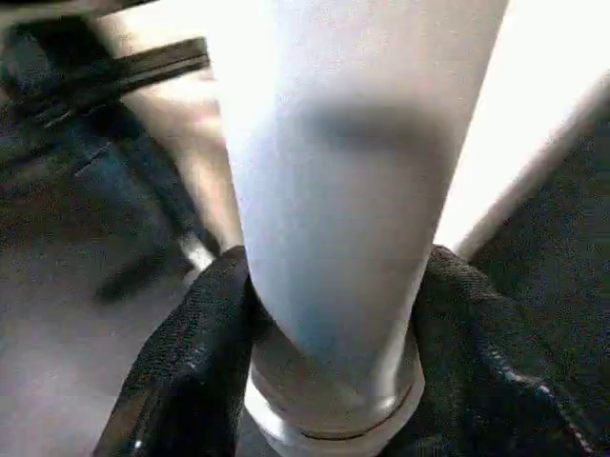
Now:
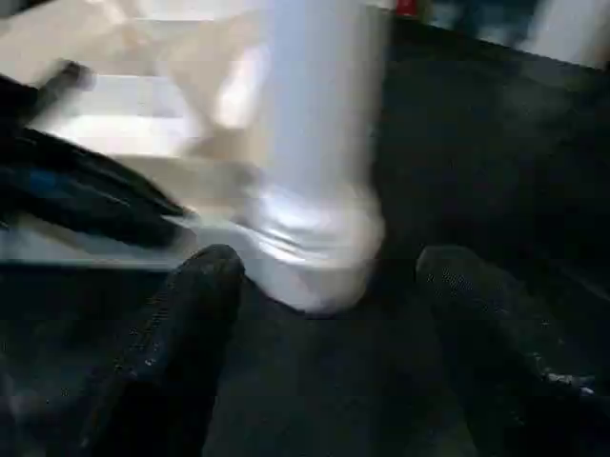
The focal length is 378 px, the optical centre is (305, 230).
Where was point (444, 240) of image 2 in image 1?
out of view
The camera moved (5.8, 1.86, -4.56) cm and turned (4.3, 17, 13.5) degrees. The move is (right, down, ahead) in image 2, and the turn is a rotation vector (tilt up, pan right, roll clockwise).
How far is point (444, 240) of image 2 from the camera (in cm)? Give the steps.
Match in image 1: out of view, so can't triangulate
Estimated depth ≈ 25.4 cm
